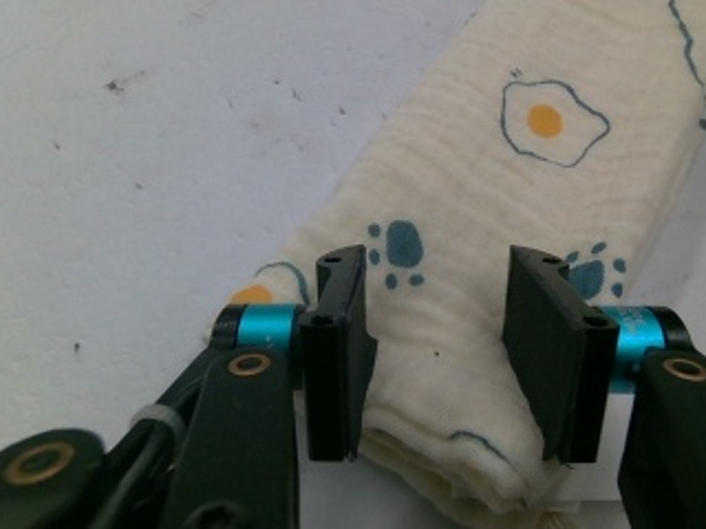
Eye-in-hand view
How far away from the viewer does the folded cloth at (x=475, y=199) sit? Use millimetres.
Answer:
111 mm
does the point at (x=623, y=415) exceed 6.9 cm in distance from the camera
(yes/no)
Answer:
yes
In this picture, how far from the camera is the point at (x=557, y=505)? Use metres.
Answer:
0.083 m
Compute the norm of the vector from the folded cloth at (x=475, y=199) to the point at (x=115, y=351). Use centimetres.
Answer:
9.4 cm
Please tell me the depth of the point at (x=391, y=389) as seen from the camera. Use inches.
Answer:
3.5 in
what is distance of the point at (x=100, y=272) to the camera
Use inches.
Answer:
5.2 in
